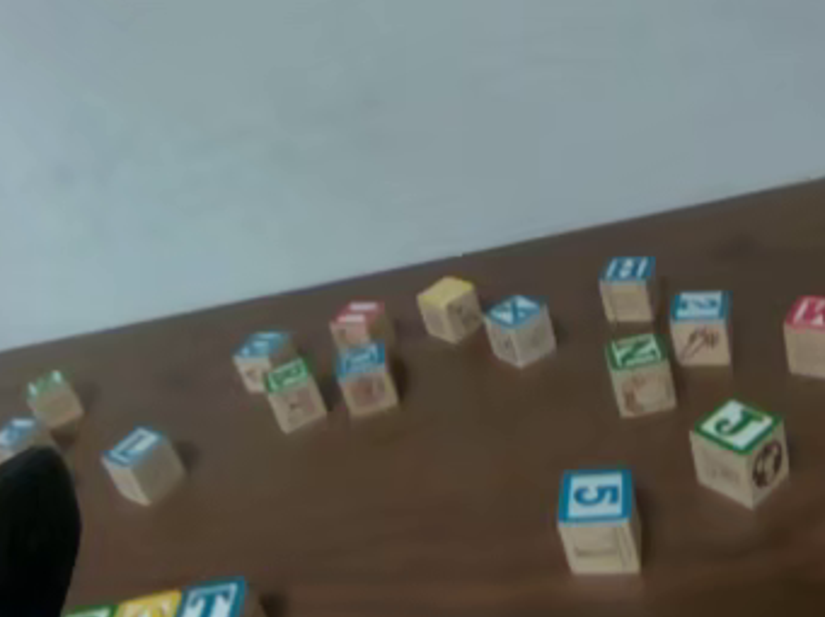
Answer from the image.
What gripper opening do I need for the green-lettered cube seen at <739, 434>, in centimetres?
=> 4.5 cm.
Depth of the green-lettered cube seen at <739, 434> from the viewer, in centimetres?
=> 34.3 cm.
